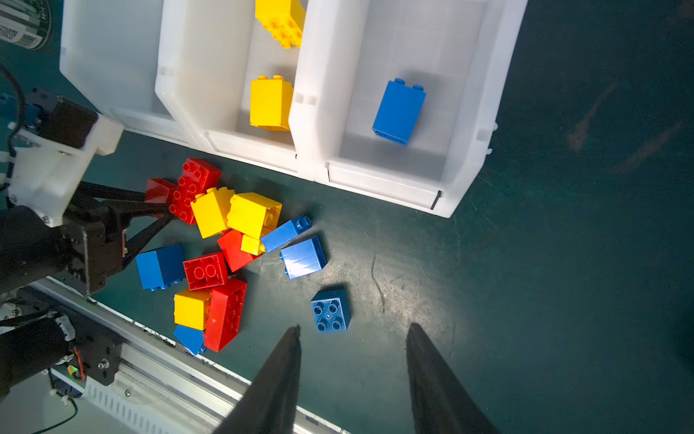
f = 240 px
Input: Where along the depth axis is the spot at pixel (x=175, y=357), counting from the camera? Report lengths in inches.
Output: about 12.6 in
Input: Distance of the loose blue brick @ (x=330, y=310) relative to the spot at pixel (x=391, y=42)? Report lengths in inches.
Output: about 9.6 in
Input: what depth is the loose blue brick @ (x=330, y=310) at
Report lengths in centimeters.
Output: about 24.0 cm
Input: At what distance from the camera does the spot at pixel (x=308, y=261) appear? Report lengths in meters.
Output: about 0.247 m
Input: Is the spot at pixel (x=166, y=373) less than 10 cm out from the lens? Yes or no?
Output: no
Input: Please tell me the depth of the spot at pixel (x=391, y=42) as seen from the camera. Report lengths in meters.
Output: about 0.225 m
